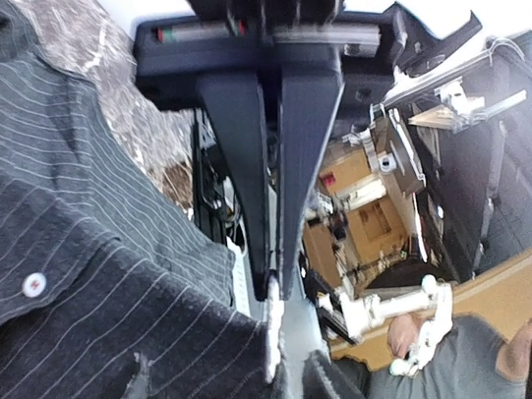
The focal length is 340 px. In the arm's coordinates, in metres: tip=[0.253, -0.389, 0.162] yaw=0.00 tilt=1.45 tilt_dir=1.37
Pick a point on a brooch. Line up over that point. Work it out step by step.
Brooch: at (275, 341)
Going straight down, the gripper lands at: (17, 396)
Offset right in the image ≈ 0.015 m
Offset up in the image ≈ 0.013 m
Image right, in the arm's axes = (cos(yaw), sin(yaw)) = (cos(0.00), sin(0.00)) = (1.000, 0.000)
Image up, in the arm's axes = (-sin(yaw), cos(yaw)) = (0.000, 1.000)
Move = offset right × image right + offset up × image up = 0.015 × (1.000, 0.000) + 0.013 × (0.000, 1.000) = (0.015, 0.013) m
Target = tip + move = (0.253, -0.389) + (0.015, 0.013) = (0.268, -0.376) m
Length of the move = √(0.015² + 0.013²) = 0.01985 m
Lined up before moving (within 0.02 m)? 0.01985 < 0.02, so yes
